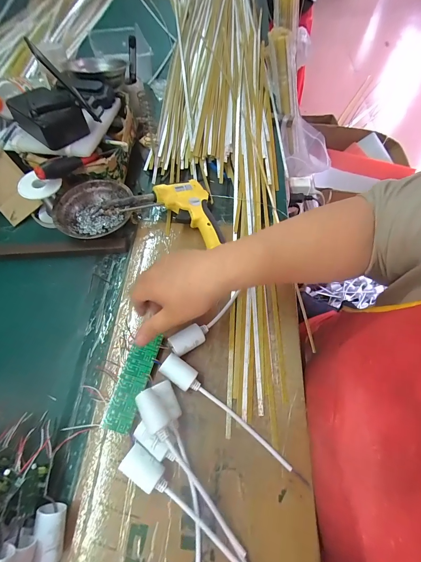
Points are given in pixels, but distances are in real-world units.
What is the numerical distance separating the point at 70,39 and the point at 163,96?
395 millimetres

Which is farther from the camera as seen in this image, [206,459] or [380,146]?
[380,146]

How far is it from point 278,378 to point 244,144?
1.369 ft

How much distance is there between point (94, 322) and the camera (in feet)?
1.291

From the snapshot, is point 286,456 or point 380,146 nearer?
point 286,456

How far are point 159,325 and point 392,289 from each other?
0.853 feet

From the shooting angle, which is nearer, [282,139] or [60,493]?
[60,493]

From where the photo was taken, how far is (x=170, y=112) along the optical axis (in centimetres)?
57.9

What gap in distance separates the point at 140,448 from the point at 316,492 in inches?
7.77

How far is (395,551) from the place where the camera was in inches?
8.10

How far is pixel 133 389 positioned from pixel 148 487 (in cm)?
10.1

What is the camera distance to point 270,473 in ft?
1.007

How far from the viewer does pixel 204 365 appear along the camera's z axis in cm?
36.6

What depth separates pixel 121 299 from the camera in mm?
405

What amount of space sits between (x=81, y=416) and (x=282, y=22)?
0.790 m

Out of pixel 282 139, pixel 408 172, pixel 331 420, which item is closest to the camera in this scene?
pixel 331 420

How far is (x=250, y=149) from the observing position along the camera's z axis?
0.522 meters

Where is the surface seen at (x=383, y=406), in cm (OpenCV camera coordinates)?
(15.4, 11.2, 24.5)

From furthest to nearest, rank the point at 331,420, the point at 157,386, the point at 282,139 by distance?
1. the point at 282,139
2. the point at 157,386
3. the point at 331,420

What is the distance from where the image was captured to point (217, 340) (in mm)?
380

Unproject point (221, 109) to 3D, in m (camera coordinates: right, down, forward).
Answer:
(0.024, -0.358, 0.573)

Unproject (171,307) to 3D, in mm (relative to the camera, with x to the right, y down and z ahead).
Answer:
(-43, 30, 301)

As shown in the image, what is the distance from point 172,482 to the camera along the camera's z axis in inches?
11.83
